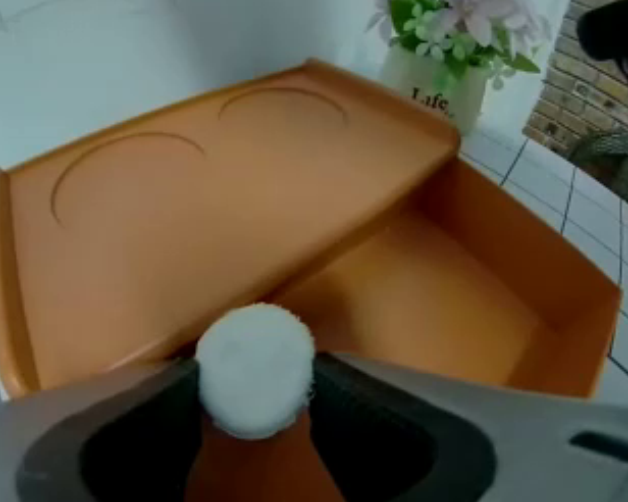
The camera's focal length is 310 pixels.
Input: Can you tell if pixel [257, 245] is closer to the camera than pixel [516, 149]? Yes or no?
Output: yes
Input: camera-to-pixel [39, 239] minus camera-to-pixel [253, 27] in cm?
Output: -19.9 cm
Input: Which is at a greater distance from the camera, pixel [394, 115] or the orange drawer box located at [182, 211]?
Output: pixel [394, 115]
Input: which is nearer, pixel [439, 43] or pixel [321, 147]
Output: pixel [321, 147]
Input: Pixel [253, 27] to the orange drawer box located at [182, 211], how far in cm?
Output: 30.1 cm
